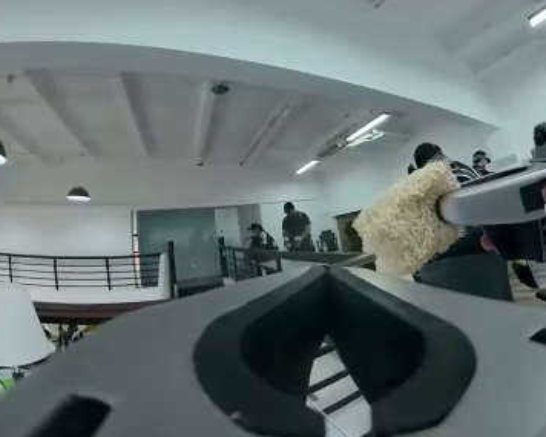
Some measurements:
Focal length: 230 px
whether point [215, 123] is farther from the viewer than point [256, 177]
Reply YES or NO.
=> NO
What's the z-distance of point [382, 155] from the camera? Give it in feet. Digits only.
=> 16.2
Could you estimate how far point [310, 209] is from the camera? Give it in feet. Digits only.
=> 23.3
Point [296, 31] closer than point [141, 200]? Reply YES or NO.
=> YES
